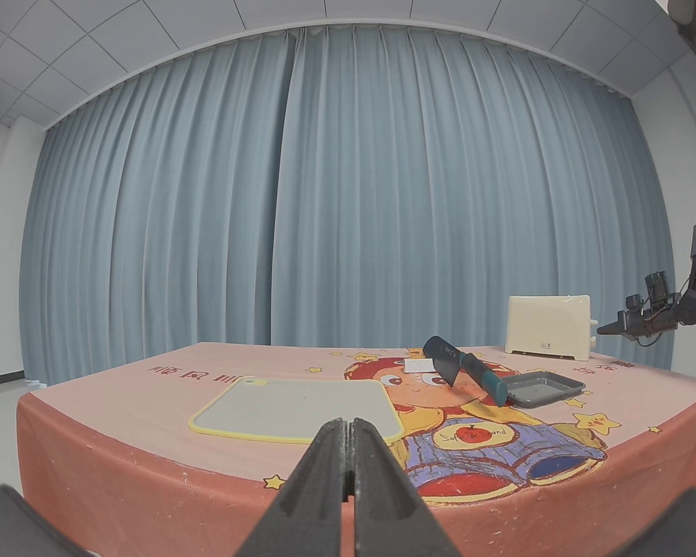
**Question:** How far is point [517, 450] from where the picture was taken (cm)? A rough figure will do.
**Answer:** 18cm

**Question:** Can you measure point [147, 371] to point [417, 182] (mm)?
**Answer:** 1354mm

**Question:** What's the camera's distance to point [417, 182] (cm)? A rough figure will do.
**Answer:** 126cm

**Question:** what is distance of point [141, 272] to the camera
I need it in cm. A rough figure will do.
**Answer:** 127cm

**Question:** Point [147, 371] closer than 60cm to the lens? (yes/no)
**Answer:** yes

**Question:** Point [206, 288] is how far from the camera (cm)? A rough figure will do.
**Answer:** 125cm

